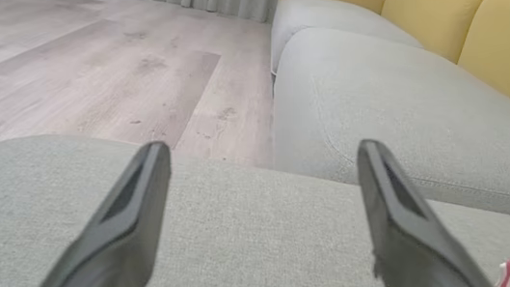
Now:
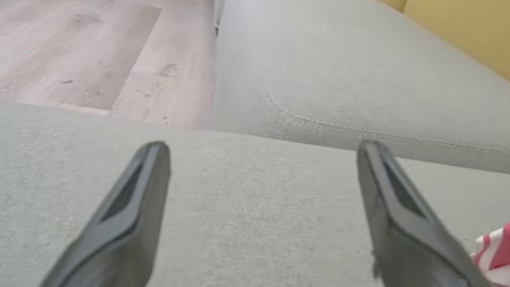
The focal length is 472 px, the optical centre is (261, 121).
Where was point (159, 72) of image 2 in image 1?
[219, 116]
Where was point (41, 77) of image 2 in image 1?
[112, 117]
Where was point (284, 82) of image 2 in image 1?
[345, 130]
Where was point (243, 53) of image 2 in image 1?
[304, 101]
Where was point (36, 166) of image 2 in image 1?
hidden
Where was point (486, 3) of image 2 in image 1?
out of view
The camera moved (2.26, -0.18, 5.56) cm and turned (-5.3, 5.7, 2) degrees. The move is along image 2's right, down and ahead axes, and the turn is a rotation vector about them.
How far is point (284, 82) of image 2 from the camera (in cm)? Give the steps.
Match in image 1: (345, 130)
Lens distortion: small
Corrected for the turn = (345, 130) rotated by (5.3, -5.7, -2) degrees = (297, 84)
Parallax in x = 297 − 284 = 13 px
Pixels from centre = 297 − 261 = 36 px
Depth = (focal length × move right − pixels from centre × move ahead) / parallax = (472 × 2.26 − 36 × 5.56) / 13 = (1066.72 − 200.16) / 13 = 866.56 / 13 = 66.7 cm
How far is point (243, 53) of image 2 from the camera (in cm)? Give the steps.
Match in image 1: (304, 101)
Lens distortion: small
Corrected for the turn = (304, 101) rotated by (5.3, -5.7, -2) degrees = (256, 56)
Parallax in x = 256 − 243 = 13 px
Pixels from centre = 256 − 261 = -5 px
Depth = (focal length × move right − pixels from centre × move ahead) / parallax = (472 × 2.26 − (-5) × 5.56) / 13 = (1066.72 − (-27.8)) / 13 = 1094.52 / 13 = 84.2 cm
